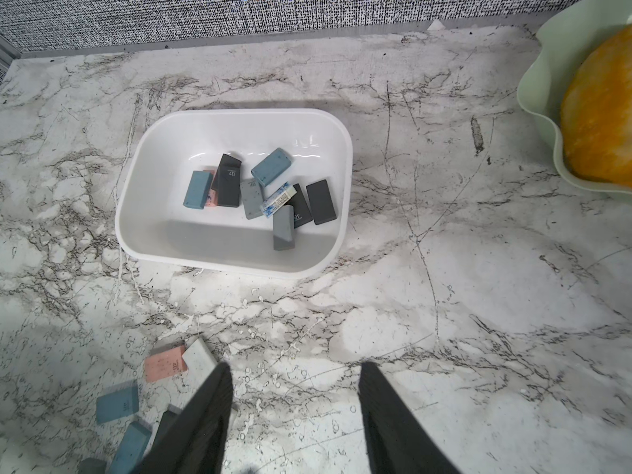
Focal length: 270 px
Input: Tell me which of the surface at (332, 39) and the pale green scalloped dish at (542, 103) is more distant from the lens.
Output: the surface at (332, 39)
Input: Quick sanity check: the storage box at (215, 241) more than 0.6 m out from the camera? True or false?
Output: false
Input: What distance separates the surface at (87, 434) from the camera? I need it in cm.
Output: 28.1 cm
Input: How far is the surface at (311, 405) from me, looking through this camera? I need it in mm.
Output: 264 mm
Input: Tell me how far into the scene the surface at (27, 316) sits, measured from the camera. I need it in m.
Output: 0.328 m
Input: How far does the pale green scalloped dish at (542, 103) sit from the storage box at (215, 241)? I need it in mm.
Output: 378 mm
